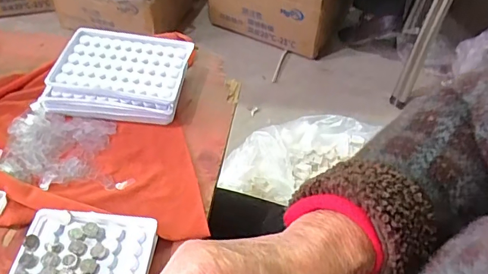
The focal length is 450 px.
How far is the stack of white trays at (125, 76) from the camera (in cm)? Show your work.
Edges: (49, 71), (182, 87)
True size ≈ 13.9 cm
Apparent size = √((182 − 49)² + (87 − 71)²) = 134 px
Distance = focal length × true size ÷ apparent size = 450 × 13.9 ÷ 134 = 46.7 cm
